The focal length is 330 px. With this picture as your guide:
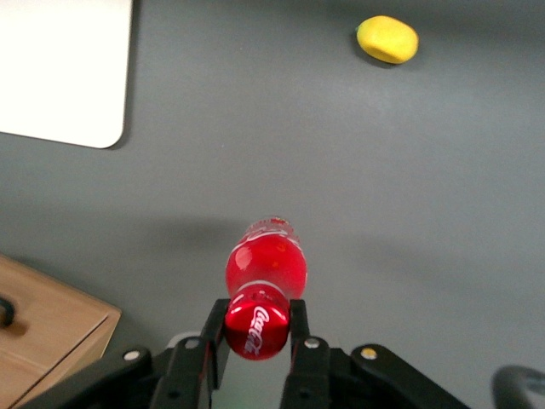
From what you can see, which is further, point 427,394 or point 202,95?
point 202,95

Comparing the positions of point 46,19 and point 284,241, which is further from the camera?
point 46,19

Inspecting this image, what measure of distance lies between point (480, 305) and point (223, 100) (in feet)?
1.813

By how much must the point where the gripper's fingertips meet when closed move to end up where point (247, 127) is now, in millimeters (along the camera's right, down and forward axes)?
(-35, -173, 351)

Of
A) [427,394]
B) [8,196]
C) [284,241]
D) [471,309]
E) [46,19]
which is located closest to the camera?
[427,394]

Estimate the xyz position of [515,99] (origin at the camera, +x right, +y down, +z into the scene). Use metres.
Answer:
(0.367, -0.162, 0.498)

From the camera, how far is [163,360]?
10.4 centimetres

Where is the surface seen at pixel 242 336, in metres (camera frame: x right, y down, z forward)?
(-0.014, 0.052, 0.131)

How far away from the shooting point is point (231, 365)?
1.921 ft

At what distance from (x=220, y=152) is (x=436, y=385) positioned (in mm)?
463

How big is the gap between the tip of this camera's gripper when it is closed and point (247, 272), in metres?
0.025

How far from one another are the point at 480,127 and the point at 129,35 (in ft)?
1.804

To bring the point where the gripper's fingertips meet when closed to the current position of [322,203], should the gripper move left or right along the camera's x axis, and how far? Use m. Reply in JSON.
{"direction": "right", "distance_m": 0.084}

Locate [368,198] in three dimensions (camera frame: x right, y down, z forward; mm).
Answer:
(148, -10, 527)

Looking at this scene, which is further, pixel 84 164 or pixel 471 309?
pixel 471 309

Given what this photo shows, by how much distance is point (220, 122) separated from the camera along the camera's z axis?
50.4 cm

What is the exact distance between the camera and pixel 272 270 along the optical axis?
169mm

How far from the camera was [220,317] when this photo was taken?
0.446 ft

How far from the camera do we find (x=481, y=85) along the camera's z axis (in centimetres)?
49.4

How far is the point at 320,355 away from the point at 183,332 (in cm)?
53.3

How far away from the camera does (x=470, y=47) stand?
0.484m

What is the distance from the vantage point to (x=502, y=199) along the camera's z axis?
0.529 m

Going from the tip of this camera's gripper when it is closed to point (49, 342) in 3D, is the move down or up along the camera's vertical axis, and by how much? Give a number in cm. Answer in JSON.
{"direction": "down", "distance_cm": 13.5}

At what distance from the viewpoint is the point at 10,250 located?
543 mm

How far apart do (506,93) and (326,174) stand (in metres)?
0.299

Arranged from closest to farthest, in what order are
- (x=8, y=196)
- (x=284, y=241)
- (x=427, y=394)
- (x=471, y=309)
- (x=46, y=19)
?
(x=427, y=394), (x=284, y=241), (x=46, y=19), (x=8, y=196), (x=471, y=309)

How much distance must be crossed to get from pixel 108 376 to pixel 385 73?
0.513 m
